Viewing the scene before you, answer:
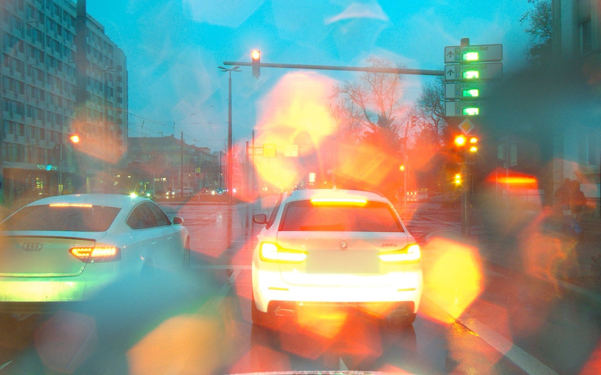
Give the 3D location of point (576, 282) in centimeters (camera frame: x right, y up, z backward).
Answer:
(423, -147, -789)

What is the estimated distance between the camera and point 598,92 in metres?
16.0

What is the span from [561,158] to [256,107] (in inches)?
2110

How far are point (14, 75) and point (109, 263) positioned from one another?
249 ft

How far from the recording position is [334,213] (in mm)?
4917

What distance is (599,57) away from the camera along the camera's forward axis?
15.9 meters

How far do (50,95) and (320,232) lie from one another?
280 feet

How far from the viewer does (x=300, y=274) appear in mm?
4832

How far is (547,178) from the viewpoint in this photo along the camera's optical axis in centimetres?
1581

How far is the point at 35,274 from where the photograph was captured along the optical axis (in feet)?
16.3

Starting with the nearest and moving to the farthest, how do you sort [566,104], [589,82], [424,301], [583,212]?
[424,301] → [583,212] → [589,82] → [566,104]

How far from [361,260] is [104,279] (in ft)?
8.44

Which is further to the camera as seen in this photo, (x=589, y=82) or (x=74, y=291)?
(x=589, y=82)

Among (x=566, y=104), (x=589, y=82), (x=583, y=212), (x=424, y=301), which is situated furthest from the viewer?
(x=566, y=104)

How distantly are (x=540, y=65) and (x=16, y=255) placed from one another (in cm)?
1525

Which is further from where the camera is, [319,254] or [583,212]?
[583,212]

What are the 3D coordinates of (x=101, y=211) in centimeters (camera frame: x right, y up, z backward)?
(-222, -28, -551)

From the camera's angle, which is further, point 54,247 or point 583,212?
point 583,212

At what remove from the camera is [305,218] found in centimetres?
491

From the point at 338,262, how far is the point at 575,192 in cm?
1175

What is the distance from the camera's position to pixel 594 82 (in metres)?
16.2

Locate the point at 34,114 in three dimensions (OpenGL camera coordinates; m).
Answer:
(-39.98, 9.90, -74.55)

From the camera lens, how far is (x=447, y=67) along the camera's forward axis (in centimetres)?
1638
